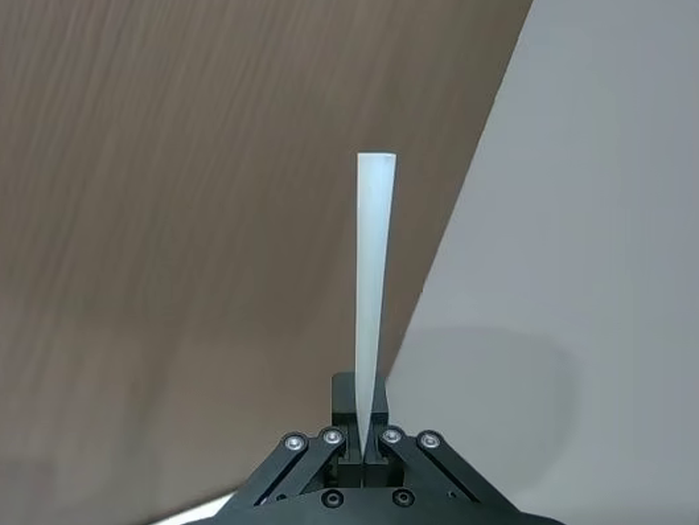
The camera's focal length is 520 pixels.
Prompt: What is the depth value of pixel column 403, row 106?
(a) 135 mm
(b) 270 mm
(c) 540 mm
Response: c

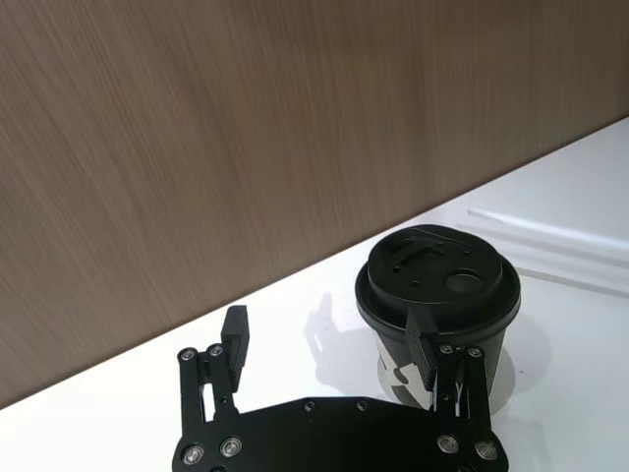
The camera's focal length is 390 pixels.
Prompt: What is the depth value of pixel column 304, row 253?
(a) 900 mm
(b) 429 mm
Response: b

